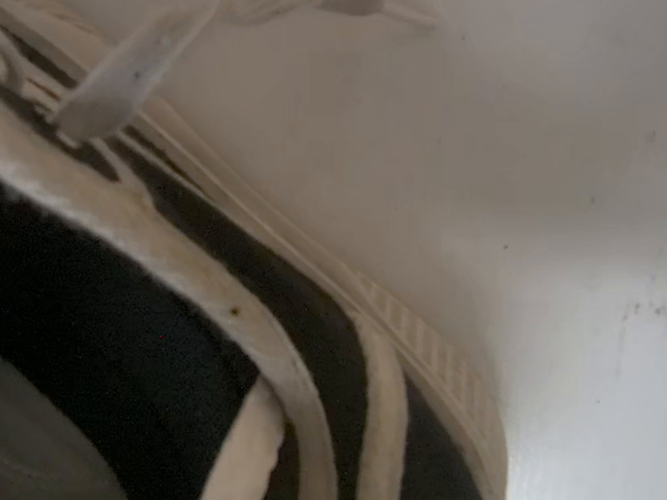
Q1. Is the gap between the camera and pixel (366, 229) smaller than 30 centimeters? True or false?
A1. True

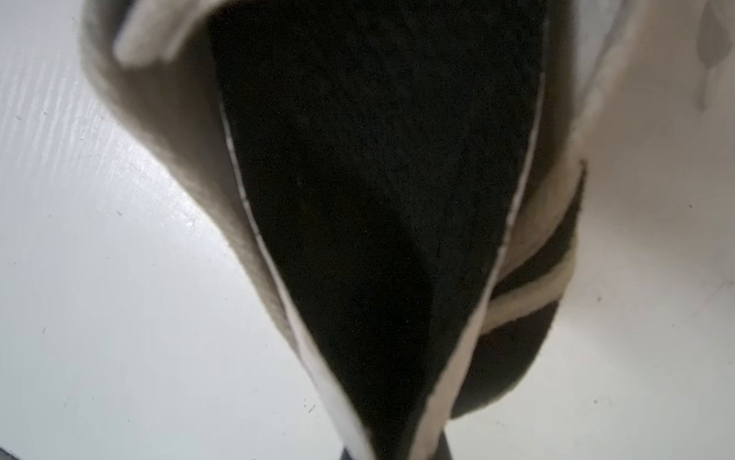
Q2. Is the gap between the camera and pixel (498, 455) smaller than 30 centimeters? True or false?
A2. True

